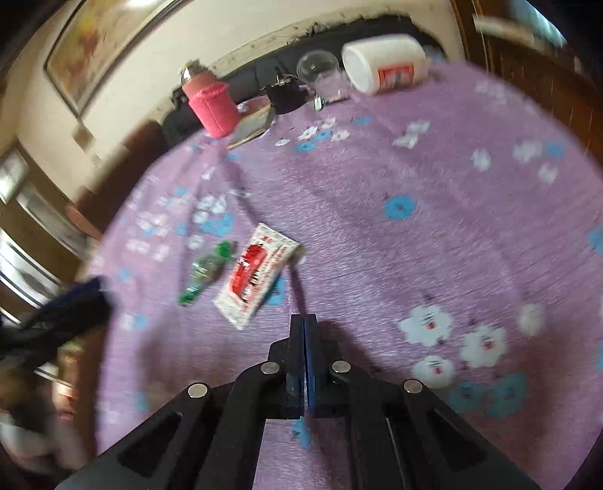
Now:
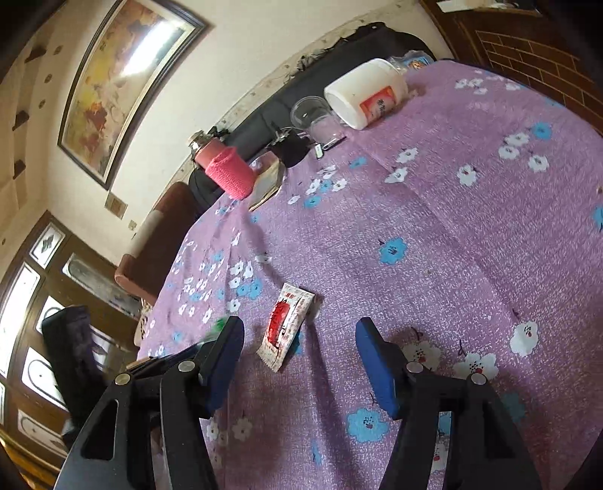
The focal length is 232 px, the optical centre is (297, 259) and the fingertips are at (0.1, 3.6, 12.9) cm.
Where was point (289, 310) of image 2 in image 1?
[264, 257]
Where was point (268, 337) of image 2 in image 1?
[234, 286]
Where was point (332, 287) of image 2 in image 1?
[327, 232]
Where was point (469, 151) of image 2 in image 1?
[484, 142]
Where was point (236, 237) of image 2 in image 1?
[209, 171]
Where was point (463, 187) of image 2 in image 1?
[475, 169]
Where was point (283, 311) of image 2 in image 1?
[257, 258]
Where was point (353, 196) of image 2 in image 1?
[356, 148]
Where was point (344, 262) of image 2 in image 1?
[342, 207]
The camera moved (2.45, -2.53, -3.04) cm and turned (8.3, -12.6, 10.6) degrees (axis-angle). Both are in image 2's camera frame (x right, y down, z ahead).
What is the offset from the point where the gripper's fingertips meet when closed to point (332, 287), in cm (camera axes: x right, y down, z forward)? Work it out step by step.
In image 1: (327, 232)
Lens distortion: small
Corrected for the turn = (327, 232) rotated by (-8.3, 12.6, -10.6) degrees = (378, 255)
Disparity in x = 378 - 332 = 46 px
Pixels from centre = 378 - 297 = 81 px
Depth = (focal length * move right - pixels from centre * move ahead) / disparity = (232 * 2.45 - 81 * (-3.04)) / 46 = (568.4 - (-246.24)) / 46 = 814.64 / 46 = 17.7 cm
Right of the camera = (x - centre x) * depth / focal length = (332 - 297) * 17.7 / 232 = 2.7 cm
Down from the camera = (y - centre y) * depth / focal length = (287 - 259) * 17.7 / 232 = 2.1 cm
Offset = (right, down, depth) - fingertips = (2.7, 2.1, 17.7) - (0.1, 3.6, 12.9) = (2.6, -1.5, 4.8) cm
Would the fingertips close on that exact spot? no
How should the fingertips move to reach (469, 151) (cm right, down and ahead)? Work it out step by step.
In image 1: (484, 142)
Lens distortion: too large to triangulate
Depth ≈ 14.8 cm
Right of the camera ≈ 15.5 cm
Down from the camera ≈ -9.7 cm
Offset = (right, down, depth) - fingertips = (15.5, -9.7, 14.8) - (0.1, 3.6, 12.9) = (15.4, -13.3, 1.9) cm
Would the fingertips close on that exact spot? no
